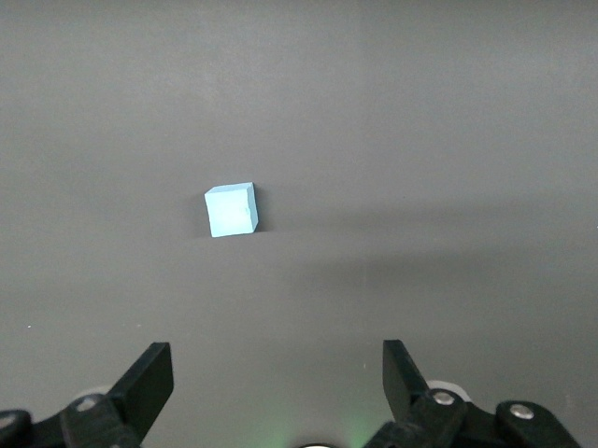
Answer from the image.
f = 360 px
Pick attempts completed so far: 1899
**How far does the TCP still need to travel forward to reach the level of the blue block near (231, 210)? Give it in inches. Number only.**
13.1

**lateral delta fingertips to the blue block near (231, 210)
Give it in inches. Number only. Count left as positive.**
+3.4

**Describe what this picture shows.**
A light blue cube sits on a plain grey surface, with the two black fingers of a gripper visible at the bottom edge.

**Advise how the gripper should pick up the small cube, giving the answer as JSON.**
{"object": "light blue cube", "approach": "from above, with the fingers open", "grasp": "close on two opposite side faces", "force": "gentle but firm"}

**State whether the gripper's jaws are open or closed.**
Open, with nothing between them

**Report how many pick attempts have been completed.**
1899 pick attempts have been completed so far.

